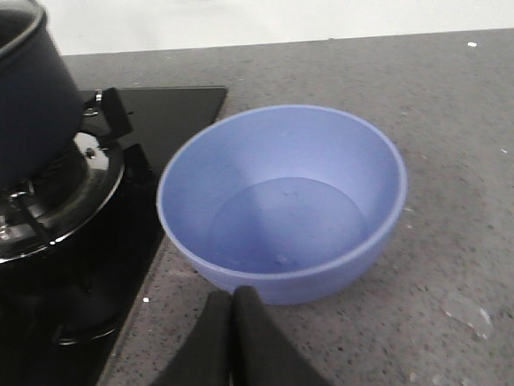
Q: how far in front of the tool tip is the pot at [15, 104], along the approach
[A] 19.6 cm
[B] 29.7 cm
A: [A]
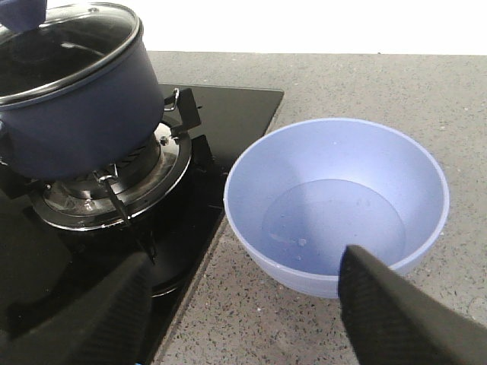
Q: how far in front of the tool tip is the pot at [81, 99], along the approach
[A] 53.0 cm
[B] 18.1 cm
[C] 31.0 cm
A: [B]
